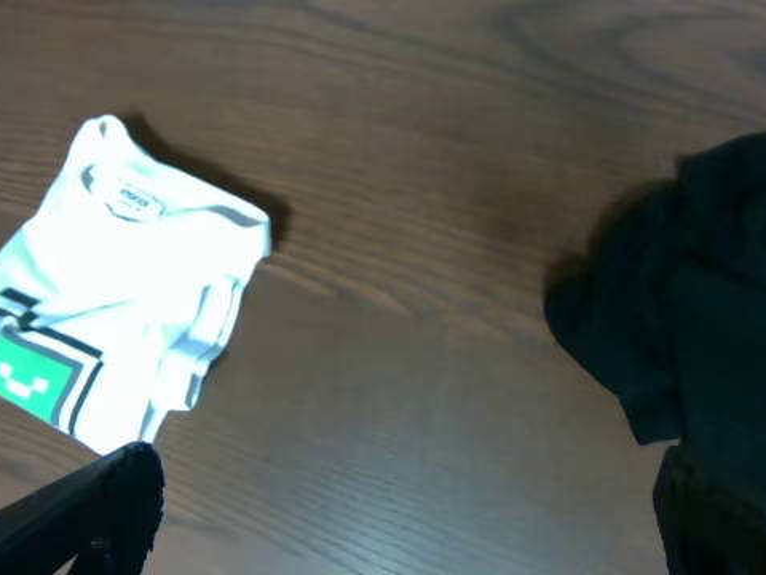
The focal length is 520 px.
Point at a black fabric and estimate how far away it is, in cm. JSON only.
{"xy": [733, 317], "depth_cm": 33.9}
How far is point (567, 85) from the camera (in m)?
0.40
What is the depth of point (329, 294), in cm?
39.0
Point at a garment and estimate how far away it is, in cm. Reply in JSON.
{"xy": [86, 326], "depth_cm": 36.4}
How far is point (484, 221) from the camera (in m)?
0.39
